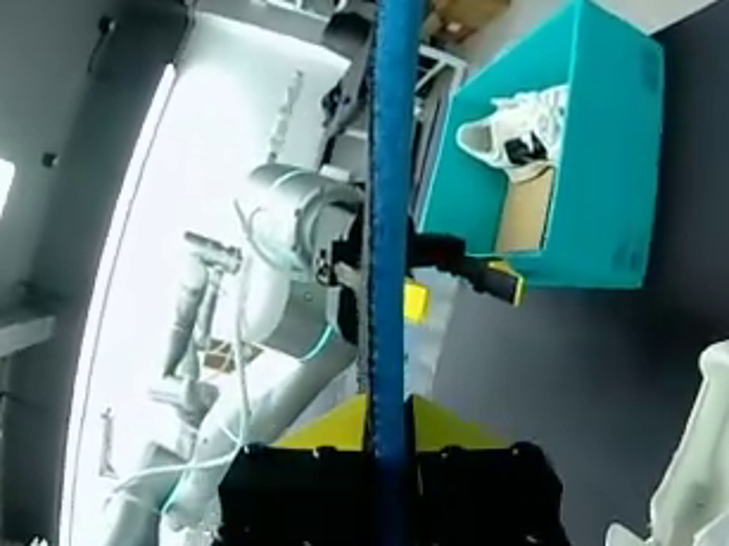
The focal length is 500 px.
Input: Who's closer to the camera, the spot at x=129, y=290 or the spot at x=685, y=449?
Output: The spot at x=685, y=449
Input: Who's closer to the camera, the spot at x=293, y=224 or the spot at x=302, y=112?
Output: The spot at x=293, y=224
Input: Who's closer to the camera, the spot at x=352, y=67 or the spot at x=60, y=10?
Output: The spot at x=60, y=10
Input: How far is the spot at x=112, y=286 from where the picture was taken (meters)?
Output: 4.44 m
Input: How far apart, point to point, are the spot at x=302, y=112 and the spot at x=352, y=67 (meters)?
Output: 0.67 m
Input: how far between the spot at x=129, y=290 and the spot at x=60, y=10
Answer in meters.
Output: 2.65 m
